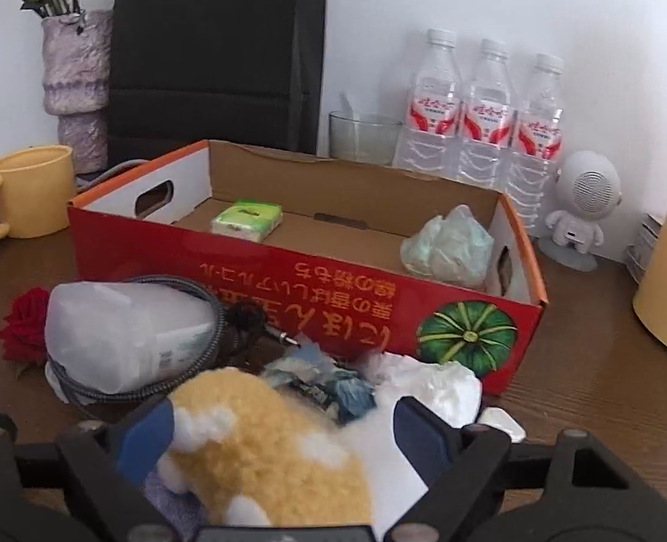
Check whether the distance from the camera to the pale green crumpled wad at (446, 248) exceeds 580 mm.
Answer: No.
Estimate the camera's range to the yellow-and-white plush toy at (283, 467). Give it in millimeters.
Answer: 142 mm.
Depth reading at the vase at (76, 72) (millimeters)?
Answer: 501 mm.
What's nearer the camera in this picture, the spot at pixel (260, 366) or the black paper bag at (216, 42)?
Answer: The spot at pixel (260, 366).
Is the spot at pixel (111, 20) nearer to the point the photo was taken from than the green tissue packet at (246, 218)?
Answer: No.
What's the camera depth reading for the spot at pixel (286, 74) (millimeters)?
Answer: 442 mm.
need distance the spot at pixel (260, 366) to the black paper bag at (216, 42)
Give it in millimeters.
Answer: 373 mm.
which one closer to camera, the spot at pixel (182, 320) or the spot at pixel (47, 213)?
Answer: The spot at pixel (182, 320).
